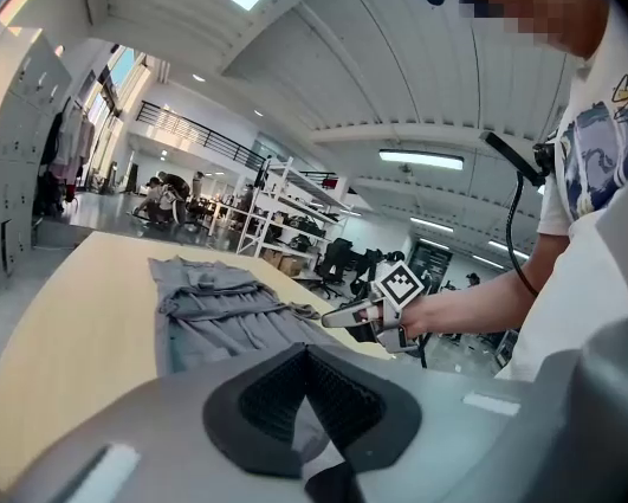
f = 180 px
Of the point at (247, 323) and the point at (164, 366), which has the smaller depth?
the point at (164, 366)
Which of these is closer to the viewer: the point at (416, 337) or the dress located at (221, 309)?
the point at (416, 337)
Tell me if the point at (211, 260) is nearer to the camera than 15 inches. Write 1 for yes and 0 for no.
0
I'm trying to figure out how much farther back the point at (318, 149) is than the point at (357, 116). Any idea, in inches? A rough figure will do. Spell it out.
forty-three inches
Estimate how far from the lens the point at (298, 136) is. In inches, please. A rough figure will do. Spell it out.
one hundred eighteen inches
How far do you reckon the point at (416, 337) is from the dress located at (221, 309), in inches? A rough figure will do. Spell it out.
eighteen inches
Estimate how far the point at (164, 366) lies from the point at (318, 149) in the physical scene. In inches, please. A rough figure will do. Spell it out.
one hundred fifty-three inches
